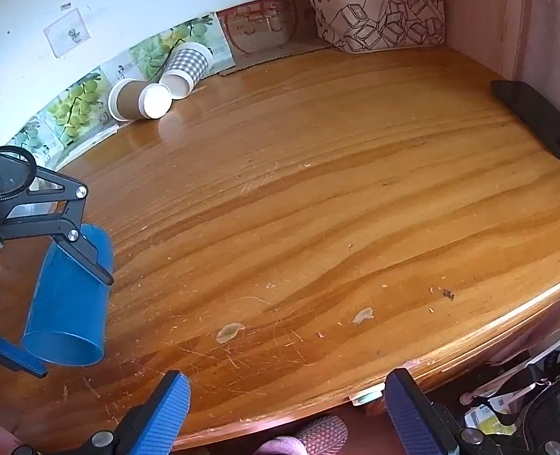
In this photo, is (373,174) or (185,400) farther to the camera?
(373,174)

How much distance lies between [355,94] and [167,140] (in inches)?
8.98

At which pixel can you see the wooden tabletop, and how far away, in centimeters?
(334, 217), 22.0 centimeters

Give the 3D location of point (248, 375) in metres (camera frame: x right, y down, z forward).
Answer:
(-0.019, 0.084, 0.162)

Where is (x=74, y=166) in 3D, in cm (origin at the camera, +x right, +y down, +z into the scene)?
(-32.8, -11.6, 41.9)

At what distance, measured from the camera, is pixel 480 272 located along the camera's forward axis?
16.8 cm

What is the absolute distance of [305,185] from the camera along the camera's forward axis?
9.70 inches

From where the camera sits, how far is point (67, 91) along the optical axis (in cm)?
43.2

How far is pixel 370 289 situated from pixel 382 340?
33mm

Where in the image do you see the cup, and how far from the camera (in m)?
(70, 300), 0.166 m

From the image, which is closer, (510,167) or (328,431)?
(510,167)

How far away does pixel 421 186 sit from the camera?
0.221 metres

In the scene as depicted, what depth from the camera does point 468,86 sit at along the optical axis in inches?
12.37

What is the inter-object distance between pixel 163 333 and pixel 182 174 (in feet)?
0.544

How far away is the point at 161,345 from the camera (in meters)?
0.187

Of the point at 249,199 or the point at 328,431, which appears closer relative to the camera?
the point at 249,199

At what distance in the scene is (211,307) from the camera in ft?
0.643

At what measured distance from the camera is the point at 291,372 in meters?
0.158

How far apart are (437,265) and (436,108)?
20.0 centimetres
